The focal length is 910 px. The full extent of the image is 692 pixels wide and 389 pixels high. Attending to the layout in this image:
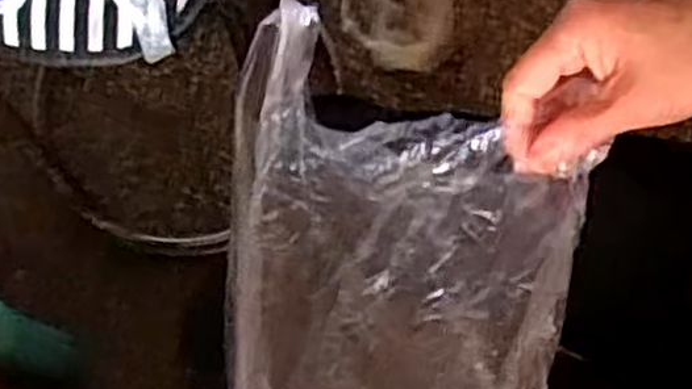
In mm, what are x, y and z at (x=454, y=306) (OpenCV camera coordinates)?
(52, 54, 433)

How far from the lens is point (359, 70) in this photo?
1.116 m

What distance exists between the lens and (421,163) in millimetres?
469

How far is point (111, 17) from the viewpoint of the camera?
2.040ft

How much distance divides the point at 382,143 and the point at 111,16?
0.242 meters

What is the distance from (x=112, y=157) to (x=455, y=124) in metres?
0.686

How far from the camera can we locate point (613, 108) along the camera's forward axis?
0.437 m

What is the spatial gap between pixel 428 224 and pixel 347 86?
68.0 cm

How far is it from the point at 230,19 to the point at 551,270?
0.755 metres

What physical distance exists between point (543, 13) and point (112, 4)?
65.3 centimetres

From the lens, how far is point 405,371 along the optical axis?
441mm

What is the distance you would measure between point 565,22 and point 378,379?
7.73 inches

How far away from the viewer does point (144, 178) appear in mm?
1067

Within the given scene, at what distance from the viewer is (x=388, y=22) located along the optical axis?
110.4 cm

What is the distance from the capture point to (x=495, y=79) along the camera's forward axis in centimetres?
110.3

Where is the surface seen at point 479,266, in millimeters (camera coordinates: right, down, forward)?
(65, 35, 443)

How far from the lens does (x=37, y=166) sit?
1.088 m

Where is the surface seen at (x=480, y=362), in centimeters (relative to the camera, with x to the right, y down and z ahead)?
(6.3, 7.8, 42.2)
